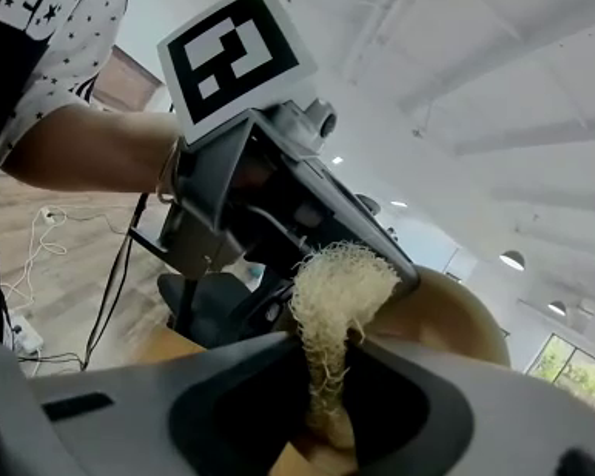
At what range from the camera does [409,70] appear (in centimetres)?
294.7

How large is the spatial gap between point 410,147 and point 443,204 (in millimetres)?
1855

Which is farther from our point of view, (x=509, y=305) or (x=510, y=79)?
(x=509, y=305)

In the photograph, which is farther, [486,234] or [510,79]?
[486,234]

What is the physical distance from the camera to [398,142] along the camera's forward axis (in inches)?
188.01

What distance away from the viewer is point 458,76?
238.5 cm

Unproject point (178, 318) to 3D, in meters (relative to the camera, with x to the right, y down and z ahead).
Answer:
(-0.492, 0.331, 0.905)

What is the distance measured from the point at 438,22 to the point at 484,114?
1807 mm

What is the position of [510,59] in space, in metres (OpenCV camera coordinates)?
(2.272, -1.924, 1.475)

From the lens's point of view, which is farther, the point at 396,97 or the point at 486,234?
the point at 486,234

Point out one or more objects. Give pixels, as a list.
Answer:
- scrubber (330, 278)

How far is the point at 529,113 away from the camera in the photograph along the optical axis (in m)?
2.08

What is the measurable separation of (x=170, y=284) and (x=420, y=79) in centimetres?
430.1

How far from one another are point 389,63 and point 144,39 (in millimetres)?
4192

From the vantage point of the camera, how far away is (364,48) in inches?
108.84

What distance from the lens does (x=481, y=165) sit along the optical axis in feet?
12.86

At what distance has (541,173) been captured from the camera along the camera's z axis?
2788 millimetres

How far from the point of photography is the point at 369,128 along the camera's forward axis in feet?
16.15
